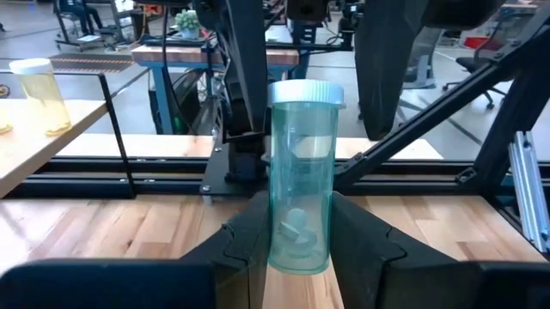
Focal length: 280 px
**Question:** In the end effector's frame, what displacement reaches the bottle at x=33, y=69? (in cm)
**Answer:** left 21.6, up 4.5, forward 14.5

**Question:** What is the two-direction offset between the gripper axis and the cap at x=293, y=90? (in cm)
**Answer:** left 0.5, up 4.5

